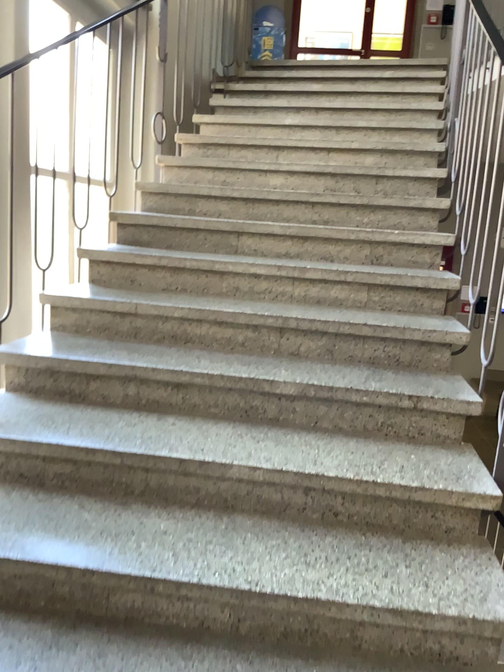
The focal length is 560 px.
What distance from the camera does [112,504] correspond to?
1.59 m

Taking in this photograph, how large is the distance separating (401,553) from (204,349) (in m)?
1.02

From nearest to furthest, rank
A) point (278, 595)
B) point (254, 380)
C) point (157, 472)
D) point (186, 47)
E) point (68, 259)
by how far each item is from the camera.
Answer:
point (278, 595), point (157, 472), point (254, 380), point (68, 259), point (186, 47)

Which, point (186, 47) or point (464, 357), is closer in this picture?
point (464, 357)

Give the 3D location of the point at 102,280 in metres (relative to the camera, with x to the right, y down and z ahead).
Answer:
(-0.65, -0.21, 2.46)

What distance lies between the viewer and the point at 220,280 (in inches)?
94.0

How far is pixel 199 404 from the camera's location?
1871mm

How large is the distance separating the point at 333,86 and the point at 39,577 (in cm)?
379

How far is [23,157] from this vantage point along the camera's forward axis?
2.18 m

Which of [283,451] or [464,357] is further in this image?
[464,357]

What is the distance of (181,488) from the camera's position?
5.29 ft

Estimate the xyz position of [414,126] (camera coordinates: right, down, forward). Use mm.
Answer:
(1002, -1240, 3441)

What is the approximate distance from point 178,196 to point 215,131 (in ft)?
2.89

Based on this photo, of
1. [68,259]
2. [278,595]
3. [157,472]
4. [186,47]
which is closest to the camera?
[278,595]

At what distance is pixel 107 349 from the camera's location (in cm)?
209

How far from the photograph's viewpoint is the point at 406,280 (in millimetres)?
2270

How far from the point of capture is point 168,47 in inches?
140

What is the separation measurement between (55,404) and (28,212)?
776mm

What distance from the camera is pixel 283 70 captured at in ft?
14.4

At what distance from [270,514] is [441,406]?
0.63 m

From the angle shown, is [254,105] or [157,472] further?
[254,105]

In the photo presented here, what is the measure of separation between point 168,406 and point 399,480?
79 centimetres

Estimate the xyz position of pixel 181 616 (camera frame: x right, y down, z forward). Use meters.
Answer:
(-0.17, 0.69, 1.34)
